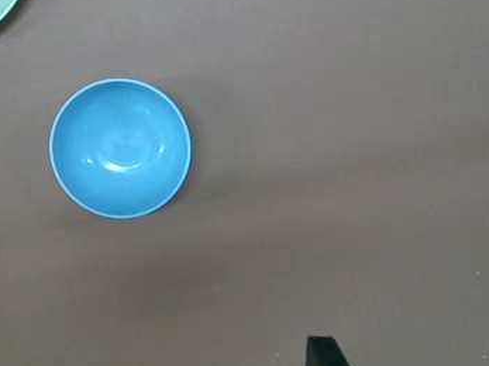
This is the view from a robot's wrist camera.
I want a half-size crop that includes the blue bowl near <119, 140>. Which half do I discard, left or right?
right
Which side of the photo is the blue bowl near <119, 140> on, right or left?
left
